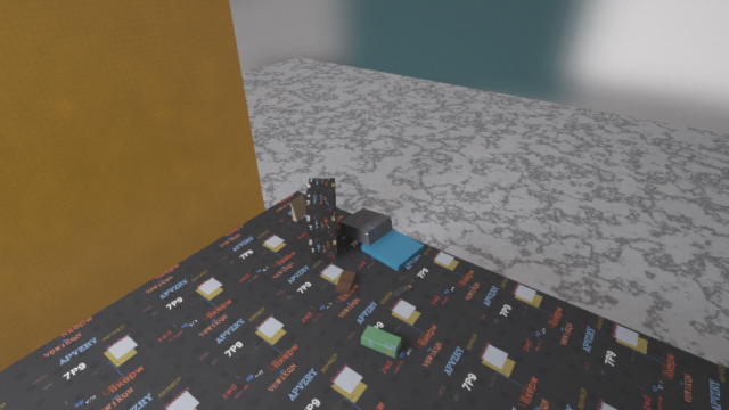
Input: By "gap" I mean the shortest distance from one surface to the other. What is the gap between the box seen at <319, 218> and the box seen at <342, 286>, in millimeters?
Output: 48
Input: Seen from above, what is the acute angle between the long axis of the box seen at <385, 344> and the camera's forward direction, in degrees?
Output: 64
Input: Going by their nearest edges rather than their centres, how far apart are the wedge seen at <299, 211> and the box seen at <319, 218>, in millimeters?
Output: 75
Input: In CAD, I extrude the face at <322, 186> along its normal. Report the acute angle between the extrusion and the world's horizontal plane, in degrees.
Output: 90
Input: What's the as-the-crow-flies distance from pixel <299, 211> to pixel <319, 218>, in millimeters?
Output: 200
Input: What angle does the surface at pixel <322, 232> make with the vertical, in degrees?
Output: 0
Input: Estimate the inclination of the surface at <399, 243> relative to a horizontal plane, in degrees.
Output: 0
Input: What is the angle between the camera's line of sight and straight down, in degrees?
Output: 57
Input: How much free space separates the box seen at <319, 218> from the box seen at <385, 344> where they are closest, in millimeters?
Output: 203
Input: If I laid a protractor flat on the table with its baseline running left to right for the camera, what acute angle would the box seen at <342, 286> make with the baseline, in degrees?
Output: 76
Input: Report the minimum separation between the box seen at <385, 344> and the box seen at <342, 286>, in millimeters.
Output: 96
